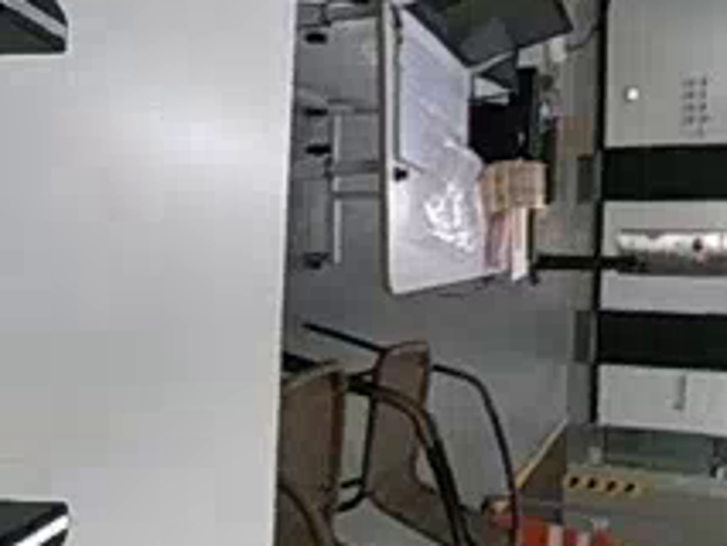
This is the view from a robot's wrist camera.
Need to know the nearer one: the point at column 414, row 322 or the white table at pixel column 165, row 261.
the white table at pixel column 165, row 261
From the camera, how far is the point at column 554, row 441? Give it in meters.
about 7.69 metres
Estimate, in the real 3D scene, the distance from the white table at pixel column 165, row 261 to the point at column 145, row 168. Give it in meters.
about 0.06 metres
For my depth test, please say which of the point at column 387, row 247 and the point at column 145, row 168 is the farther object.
the point at column 387, row 247
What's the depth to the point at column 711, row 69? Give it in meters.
about 9.08 metres
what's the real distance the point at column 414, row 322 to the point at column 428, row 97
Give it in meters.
about 2.38 metres
